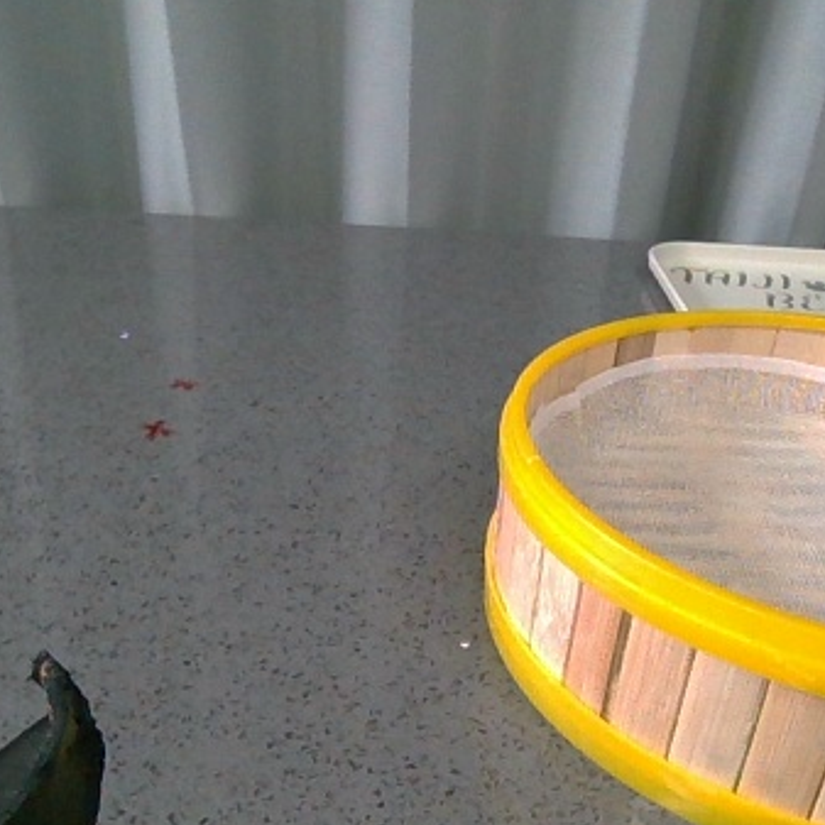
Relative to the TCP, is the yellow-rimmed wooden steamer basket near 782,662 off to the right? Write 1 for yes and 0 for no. 1
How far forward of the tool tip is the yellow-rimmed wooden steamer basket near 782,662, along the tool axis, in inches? 4 in
